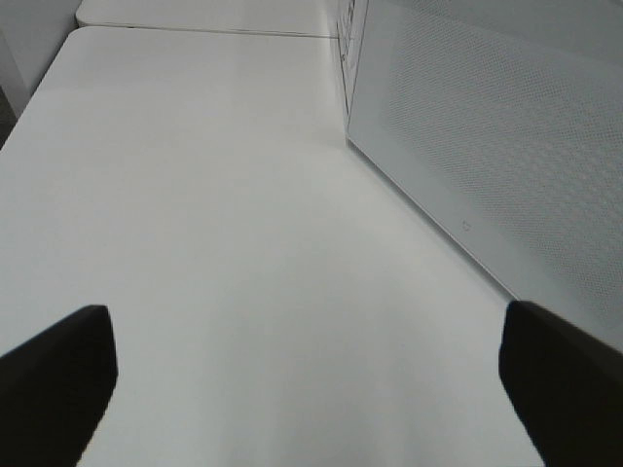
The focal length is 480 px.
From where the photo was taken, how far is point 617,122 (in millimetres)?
272

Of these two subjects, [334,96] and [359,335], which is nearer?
[359,335]

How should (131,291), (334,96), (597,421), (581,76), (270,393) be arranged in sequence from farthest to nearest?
1. (334,96)
2. (131,291)
3. (270,393)
4. (581,76)
5. (597,421)

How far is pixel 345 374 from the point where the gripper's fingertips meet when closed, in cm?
23.9

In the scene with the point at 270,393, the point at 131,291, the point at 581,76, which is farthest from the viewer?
the point at 131,291

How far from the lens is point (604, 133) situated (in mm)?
281

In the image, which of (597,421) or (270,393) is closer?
(597,421)

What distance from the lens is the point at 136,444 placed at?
301 millimetres

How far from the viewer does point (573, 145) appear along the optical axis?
300 mm

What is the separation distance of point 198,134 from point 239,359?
0.27 m

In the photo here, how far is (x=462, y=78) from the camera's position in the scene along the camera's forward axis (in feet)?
1.20

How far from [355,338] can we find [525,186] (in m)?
0.17

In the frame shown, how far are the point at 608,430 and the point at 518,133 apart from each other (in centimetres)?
28.2

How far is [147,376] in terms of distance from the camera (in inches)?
13.09

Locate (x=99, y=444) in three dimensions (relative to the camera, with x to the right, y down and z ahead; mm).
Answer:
(-130, 143, 300)

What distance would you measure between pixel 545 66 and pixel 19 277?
1.336ft

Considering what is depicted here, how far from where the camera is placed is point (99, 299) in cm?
37.2

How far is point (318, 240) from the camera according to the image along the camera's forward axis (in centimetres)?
42.7

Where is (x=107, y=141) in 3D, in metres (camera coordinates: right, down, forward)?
(-0.210, -0.074, 0.502)

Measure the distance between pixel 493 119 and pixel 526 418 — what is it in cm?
27.7

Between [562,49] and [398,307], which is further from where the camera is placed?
[398,307]

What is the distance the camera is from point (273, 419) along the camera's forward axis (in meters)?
0.32

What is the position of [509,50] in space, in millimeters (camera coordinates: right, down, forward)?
(132, -107, 320)

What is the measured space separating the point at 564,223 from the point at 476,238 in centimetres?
9.2

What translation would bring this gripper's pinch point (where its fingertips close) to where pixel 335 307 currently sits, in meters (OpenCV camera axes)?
(0.020, 0.044, 0.259)

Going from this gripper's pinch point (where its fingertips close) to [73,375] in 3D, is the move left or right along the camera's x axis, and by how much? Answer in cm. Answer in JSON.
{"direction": "left", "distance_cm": 4.9}

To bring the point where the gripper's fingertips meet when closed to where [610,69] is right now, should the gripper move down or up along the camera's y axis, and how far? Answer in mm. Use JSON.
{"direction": "up", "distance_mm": 110}
